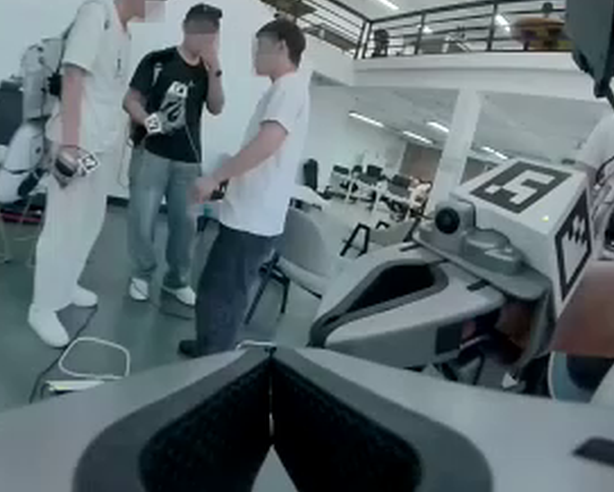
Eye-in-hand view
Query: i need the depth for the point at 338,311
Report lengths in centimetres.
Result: About 18 cm from the camera.
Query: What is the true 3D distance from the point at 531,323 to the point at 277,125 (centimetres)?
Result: ~115 cm
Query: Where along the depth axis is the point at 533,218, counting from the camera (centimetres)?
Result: I'd say 17 cm.
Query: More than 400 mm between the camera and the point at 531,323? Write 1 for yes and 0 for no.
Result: 0
